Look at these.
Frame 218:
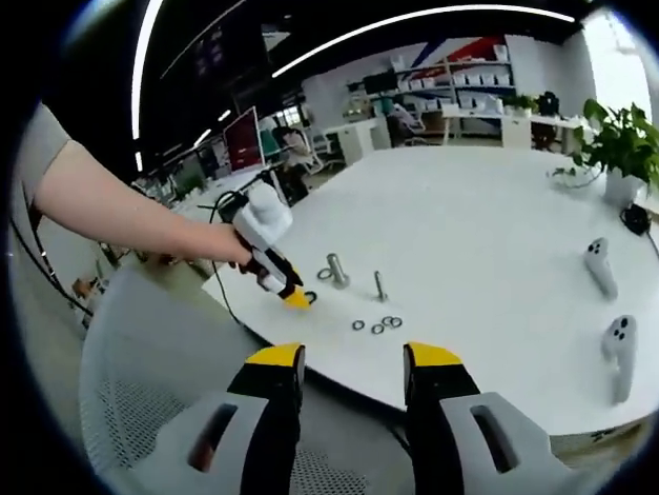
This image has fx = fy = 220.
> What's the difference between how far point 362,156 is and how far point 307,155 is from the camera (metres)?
0.69 metres.
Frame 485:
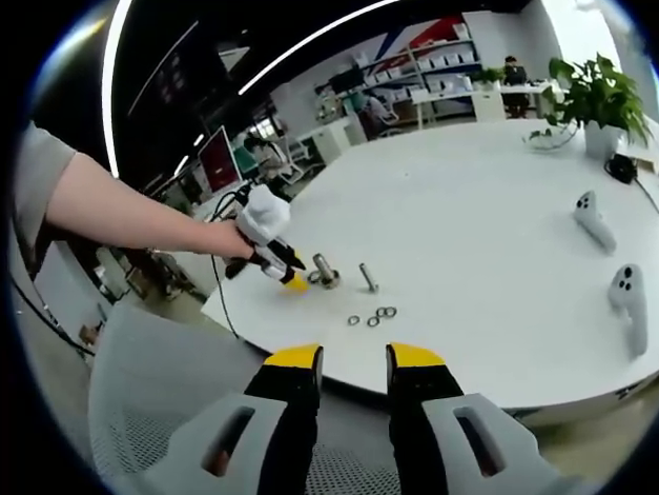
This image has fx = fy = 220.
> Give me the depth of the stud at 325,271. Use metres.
0.39 metres.
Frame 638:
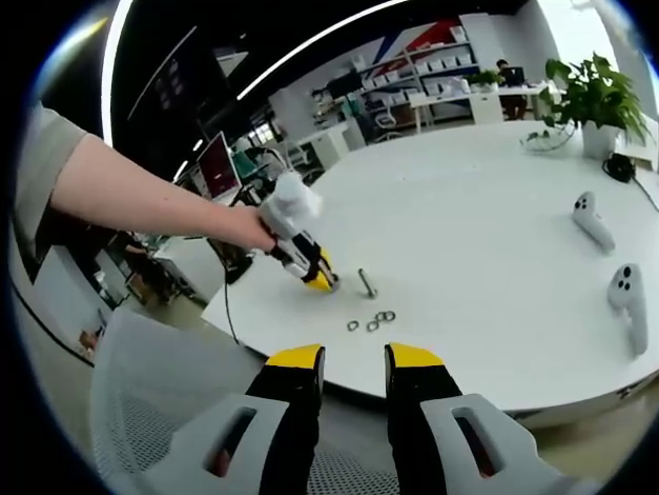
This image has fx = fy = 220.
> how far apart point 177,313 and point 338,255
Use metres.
3.24 metres.
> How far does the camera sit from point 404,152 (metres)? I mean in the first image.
1.07 metres.
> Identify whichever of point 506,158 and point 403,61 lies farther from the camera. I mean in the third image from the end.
Point 403,61.
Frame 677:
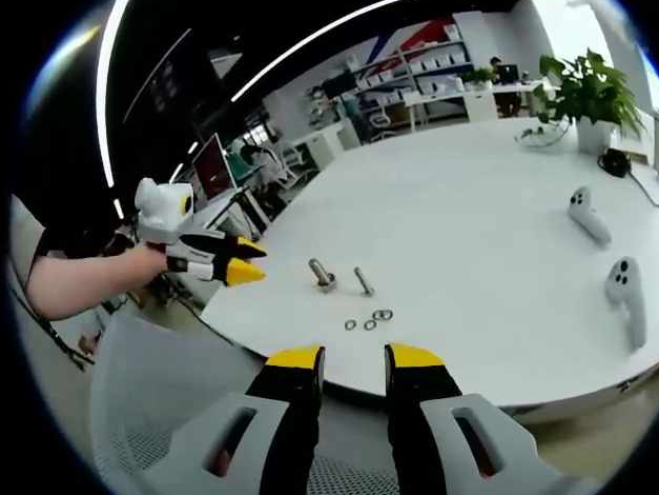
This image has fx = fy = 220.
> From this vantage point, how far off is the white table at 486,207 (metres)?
0.37 metres.
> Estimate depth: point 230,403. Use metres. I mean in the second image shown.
0.06 metres.
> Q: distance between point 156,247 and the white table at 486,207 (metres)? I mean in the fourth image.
0.57 metres.
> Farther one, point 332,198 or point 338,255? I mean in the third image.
Point 332,198.
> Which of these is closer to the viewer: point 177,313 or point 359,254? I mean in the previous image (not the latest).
Point 359,254.
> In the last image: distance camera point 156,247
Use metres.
0.23 metres.
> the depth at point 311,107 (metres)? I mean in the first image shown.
5.29 metres.
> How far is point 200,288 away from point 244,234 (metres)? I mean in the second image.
2.20 metres.
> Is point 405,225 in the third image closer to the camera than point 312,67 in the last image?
Yes.
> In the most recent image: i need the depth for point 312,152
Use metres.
3.54 metres.
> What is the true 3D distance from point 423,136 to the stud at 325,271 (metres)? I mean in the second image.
0.90 metres.
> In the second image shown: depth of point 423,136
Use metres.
0.91 metres.
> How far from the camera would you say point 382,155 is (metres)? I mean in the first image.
1.12 metres.
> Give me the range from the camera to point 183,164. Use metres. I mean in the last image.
4.59 metres.
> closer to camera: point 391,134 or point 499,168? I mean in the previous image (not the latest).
Point 499,168.
